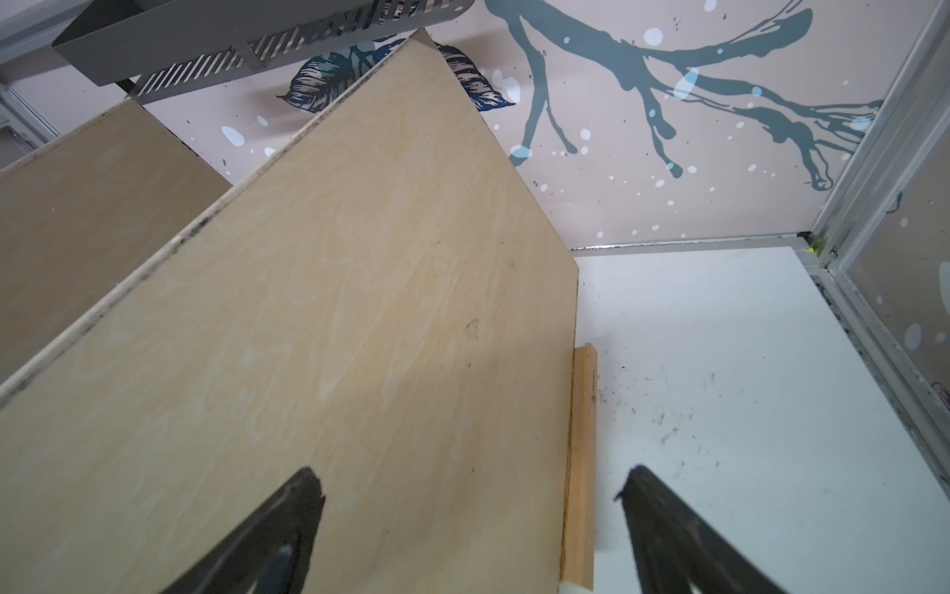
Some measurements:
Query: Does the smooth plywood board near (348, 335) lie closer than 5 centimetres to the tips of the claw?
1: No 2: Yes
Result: 1
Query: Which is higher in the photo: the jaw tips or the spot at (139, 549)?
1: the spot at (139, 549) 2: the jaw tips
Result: 2
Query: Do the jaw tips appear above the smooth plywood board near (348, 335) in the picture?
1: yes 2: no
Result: 2
